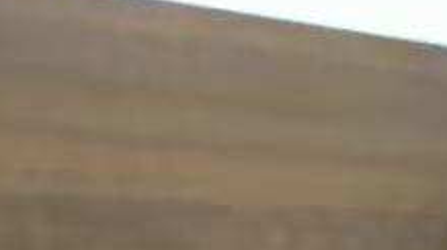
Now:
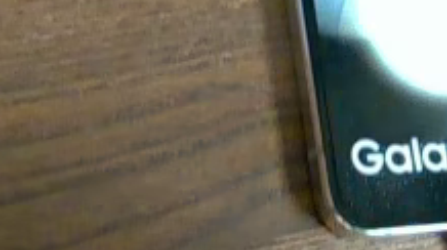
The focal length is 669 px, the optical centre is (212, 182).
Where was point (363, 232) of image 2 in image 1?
out of view
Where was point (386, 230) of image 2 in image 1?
out of view
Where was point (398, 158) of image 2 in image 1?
out of view
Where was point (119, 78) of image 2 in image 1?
out of view
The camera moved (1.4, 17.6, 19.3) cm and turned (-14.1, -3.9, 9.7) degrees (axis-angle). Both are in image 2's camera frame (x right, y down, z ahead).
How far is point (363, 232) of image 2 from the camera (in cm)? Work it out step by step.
Match in image 1: out of view, so can't triangulate
Depth by eye ~ 12.6 cm
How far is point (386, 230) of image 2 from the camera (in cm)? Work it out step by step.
Match in image 1: out of view, so can't triangulate
Depth by eye ~ 12.7 cm
